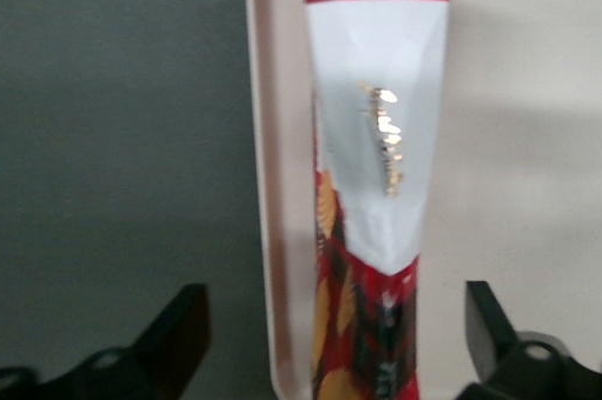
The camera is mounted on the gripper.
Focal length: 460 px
(1) in gripper-cam coordinates, is the red cookie box at <376, 150> an up move or a down move? Answer in JSON.
Solution: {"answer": "up"}
(2) You're looking through the wrist camera. How would you move to aim straight at the tray at <576, 90>? Answer in millimetres. Answer in JSON. Count right and down as positive.
Solution: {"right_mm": 119, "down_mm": -67}
(3) how much further forward from the gripper tips to the tray at <576, 90>
Answer in millimetres. Answer in JSON.
Solution: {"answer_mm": 80}
(4) Align with the red cookie box at <376, 150>: left or right? Answer in JSON.
Solution: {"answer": "right"}
